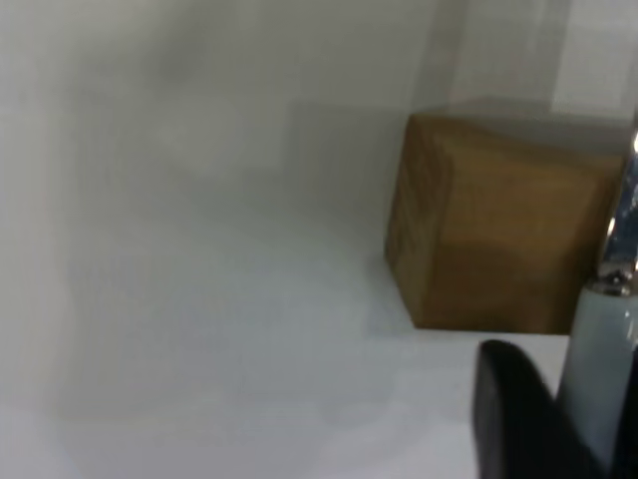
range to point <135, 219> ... 0.15 meters
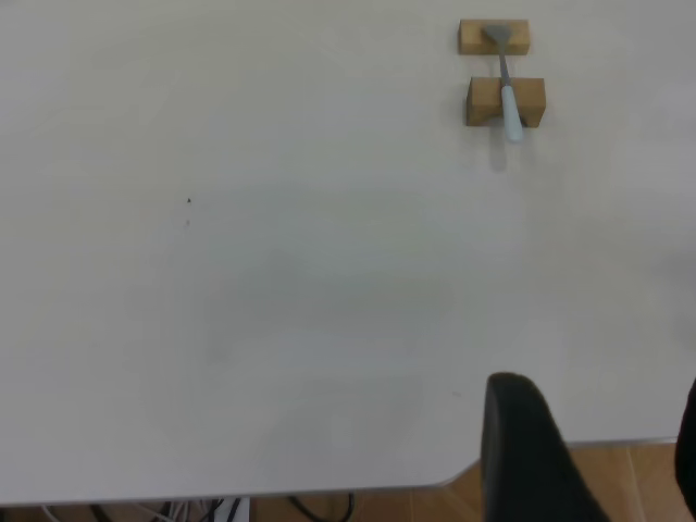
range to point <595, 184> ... 0.56 meters
